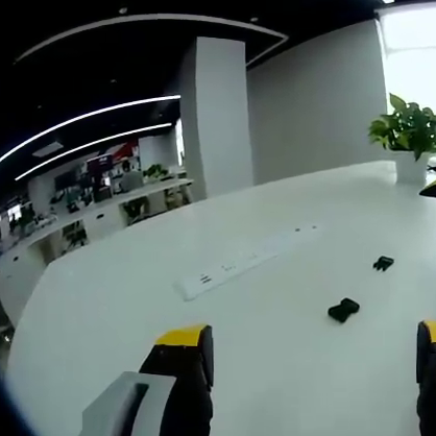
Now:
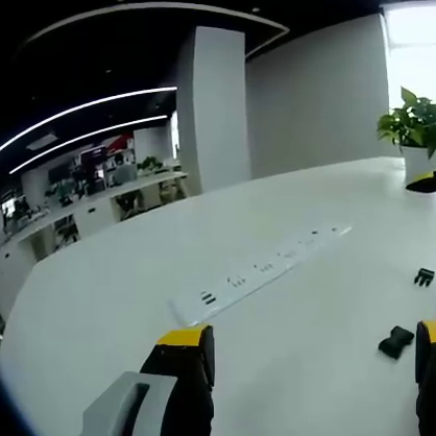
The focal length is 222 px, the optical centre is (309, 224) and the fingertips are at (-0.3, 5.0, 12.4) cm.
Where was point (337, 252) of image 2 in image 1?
[331, 254]
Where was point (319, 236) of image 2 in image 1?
[315, 238]
